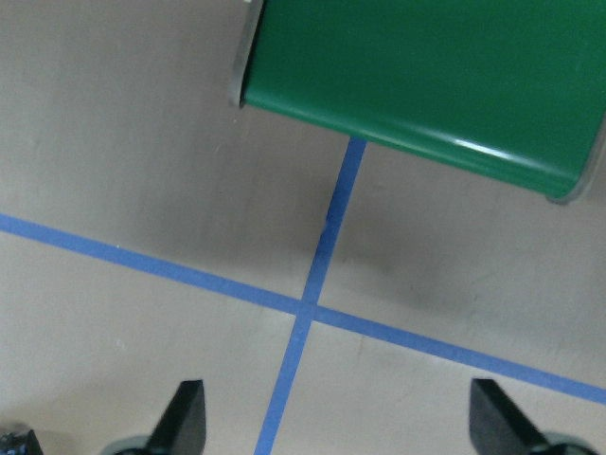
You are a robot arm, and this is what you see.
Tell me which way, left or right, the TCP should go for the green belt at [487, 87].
Right.
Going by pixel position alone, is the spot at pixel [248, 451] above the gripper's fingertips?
Nope.
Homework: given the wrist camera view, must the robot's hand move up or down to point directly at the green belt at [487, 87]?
Up.
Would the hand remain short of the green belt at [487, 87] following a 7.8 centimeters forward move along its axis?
Nope.
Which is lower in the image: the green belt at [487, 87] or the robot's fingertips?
The robot's fingertips.
